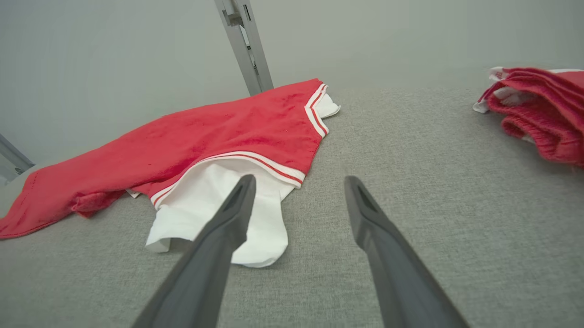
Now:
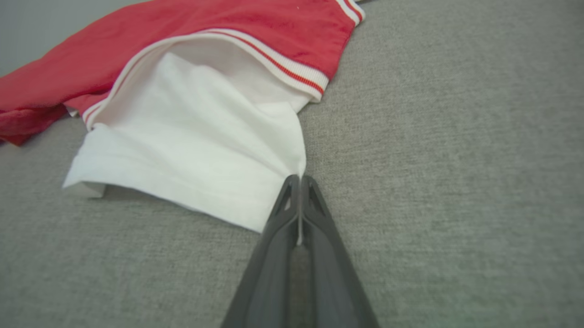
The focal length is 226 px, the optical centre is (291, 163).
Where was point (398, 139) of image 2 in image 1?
[344, 211]
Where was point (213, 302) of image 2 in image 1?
[245, 308]
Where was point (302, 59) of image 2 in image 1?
[289, 164]
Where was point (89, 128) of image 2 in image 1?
[157, 208]
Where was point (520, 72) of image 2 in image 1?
[412, 169]
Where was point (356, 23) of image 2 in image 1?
[322, 136]
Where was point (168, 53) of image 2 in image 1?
[212, 164]
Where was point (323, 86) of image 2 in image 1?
[302, 179]
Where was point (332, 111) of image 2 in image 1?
[309, 195]
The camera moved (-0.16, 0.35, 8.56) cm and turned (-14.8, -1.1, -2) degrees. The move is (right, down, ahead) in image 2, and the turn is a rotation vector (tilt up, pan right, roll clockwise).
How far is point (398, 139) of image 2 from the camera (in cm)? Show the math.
Match in image 1: (344, 211)
Lens distortion: small
Corrected for the turn = (344, 211) rotated by (14.8, 1.1, 2) degrees = (347, 154)
Shift in x = 347 − 398 = -51 px
Pixels from centre = 347 − 291 = 56 px
Depth = (focal length × move right − pixels from centre × move ahead) ÷ shift = (226 × (-0.16) − 56 × 8.56) ÷ (-51) = (-36.16 − 479.36) ÷ (-51) = -515.52 ÷ (-51) = 10.1 cm
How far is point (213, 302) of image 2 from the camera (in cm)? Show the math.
Match in image 1: (245, 308)
Lens distortion: small
Corrected for the turn = (245, 308) rotated by (14.8, 1.1, 2) degrees = (251, 234)
Shift in y = 234 − 302 = -68 px
Pixels from centre = 234 − 163 = 71 px
Depth = (focal length × move down − pixels from centre × move ahead) ÷ shift = (226 × 0.35 − 71 × 8.56) ÷ (-68) = (79.1 − 607.76) ÷ (-68) = -528.66 ÷ (-68) = 7.8 cm
